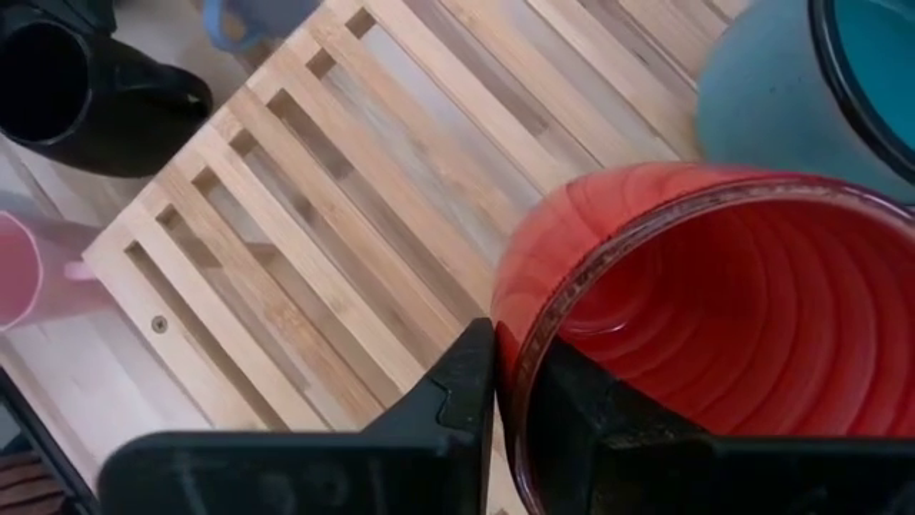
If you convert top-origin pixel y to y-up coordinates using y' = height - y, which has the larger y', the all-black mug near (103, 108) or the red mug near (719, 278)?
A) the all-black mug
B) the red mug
A)
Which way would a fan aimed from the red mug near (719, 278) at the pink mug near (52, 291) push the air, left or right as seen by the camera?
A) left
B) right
A)
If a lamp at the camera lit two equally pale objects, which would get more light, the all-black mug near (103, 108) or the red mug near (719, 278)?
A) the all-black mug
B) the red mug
B)
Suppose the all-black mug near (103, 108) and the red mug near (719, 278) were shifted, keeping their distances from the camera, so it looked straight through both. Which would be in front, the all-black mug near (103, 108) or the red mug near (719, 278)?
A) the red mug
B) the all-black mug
A)
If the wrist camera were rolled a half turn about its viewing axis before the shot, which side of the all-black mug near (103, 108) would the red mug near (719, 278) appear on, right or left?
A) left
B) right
A)
